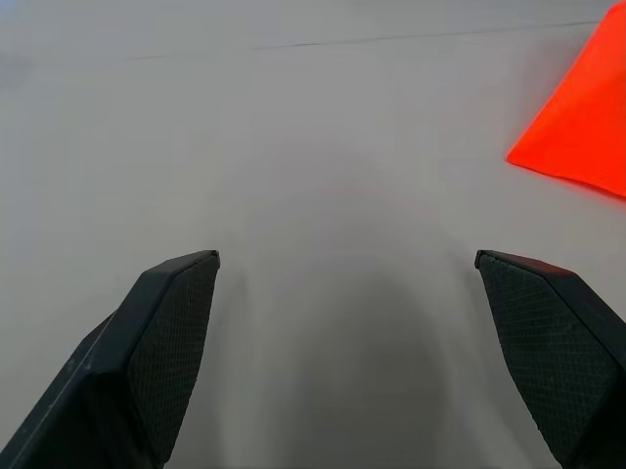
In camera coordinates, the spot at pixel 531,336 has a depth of 8 centimeters.
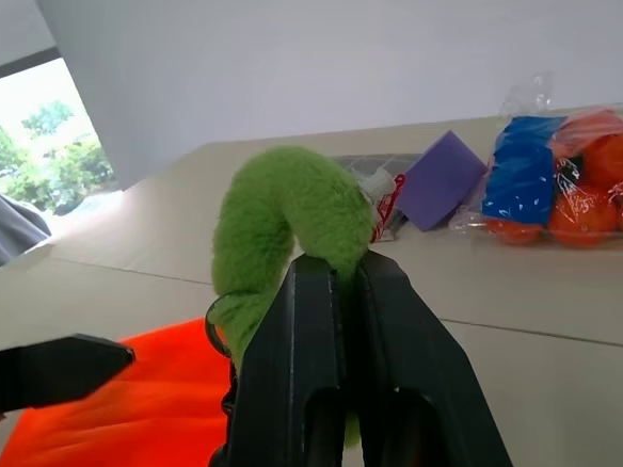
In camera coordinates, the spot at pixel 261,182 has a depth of 10 centimeters.
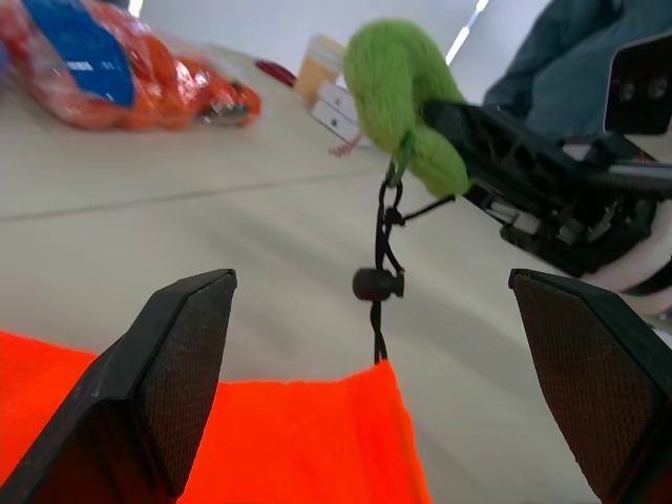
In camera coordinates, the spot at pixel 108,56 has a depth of 29 centimeters.
